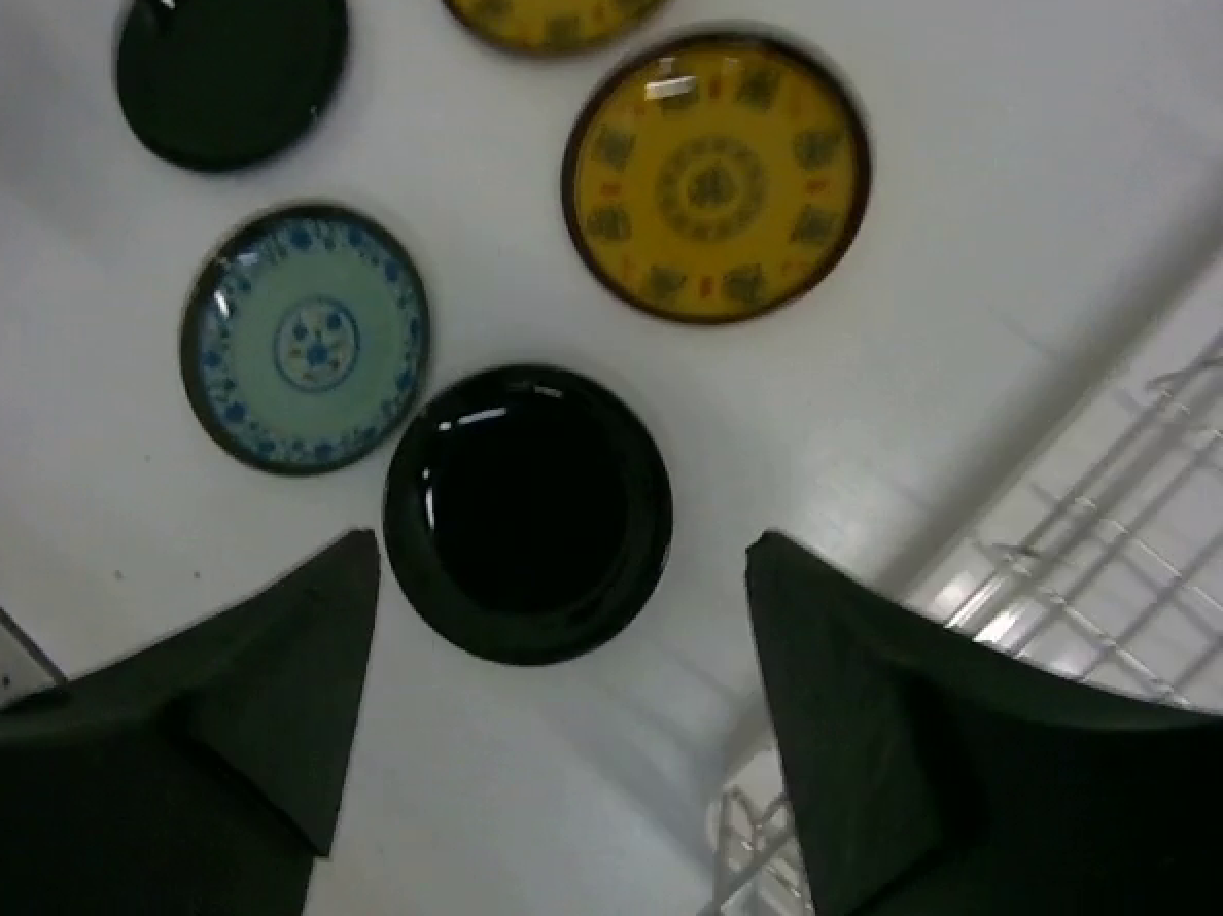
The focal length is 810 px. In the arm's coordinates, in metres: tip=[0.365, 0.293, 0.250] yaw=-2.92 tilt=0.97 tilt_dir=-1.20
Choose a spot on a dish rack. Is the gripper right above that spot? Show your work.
Dish rack: pixel (1110, 546)
Spot straight below the gripper: (685, 527)
Gap right in the picture: about 0.187 m
Gap up in the picture: about -0.009 m
Picture right, in the arm's axes = (cos(yaw), sin(yaw)) = (cos(-2.92), sin(-2.92)) = (-0.976, -0.220)
Picture up, in the arm's axes = (-sin(yaw), cos(yaw)) = (0.220, -0.976)
Move = gap right * picture right + gap up * picture up = 0.187 * (-0.976, -0.220) + (-0.009) * (0.220, -0.976) = (-0.184, -0.032) m
Goal = tip + move = (0.365, 0.293) + (-0.184, -0.032) = (0.181, 0.261) m
Length of the move = sqrt((-0.184)^2 + (-0.032)^2) = 0.187 m
Lined up (within 0.02 m)? 0.187 >= 0.02, so no
